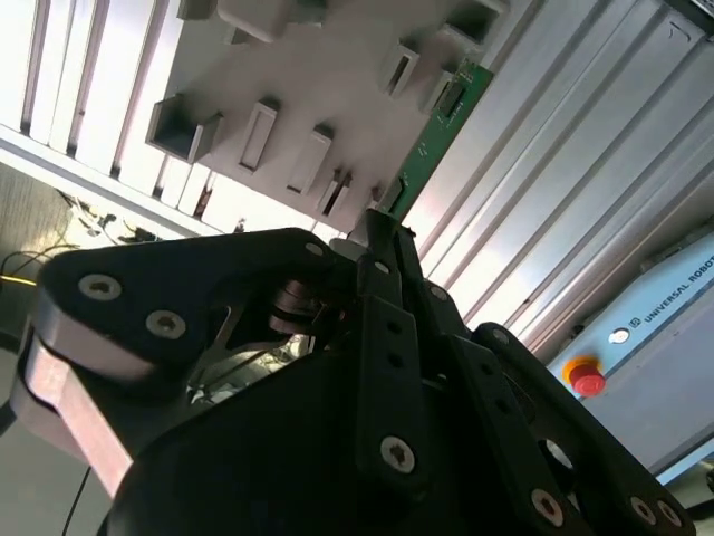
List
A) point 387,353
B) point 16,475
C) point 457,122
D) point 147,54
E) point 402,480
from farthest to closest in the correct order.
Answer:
point 16,475
point 147,54
point 457,122
point 387,353
point 402,480

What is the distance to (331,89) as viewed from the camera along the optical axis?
33.8 cm

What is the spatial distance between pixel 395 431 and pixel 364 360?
1.6 centimetres

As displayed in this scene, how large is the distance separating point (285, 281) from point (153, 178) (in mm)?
336

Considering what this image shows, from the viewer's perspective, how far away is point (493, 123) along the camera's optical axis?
350 mm

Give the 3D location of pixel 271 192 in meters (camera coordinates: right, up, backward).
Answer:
(-0.072, 0.062, -0.383)

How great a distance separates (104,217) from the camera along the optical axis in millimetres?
1319

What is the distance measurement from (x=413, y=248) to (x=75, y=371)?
108 mm

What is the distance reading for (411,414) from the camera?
0.074 metres

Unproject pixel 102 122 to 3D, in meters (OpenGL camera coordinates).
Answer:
(-0.214, 0.120, -0.369)

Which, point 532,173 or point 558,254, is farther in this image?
point 558,254

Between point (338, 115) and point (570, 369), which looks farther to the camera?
point (570, 369)

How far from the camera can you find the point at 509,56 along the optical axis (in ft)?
1.069

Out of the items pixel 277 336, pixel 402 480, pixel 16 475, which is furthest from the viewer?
pixel 16 475

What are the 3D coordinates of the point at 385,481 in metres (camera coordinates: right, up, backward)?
(0.004, -0.030, -0.060)

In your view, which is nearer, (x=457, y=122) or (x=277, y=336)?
(x=277, y=336)

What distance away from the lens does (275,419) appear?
71mm

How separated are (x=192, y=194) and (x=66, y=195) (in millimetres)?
1161

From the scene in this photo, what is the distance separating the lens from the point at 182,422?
0.071 meters

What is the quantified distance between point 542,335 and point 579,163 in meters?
0.180

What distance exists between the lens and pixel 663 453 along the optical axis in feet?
1.591

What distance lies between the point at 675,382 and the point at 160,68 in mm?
551

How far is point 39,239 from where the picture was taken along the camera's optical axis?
1.398m
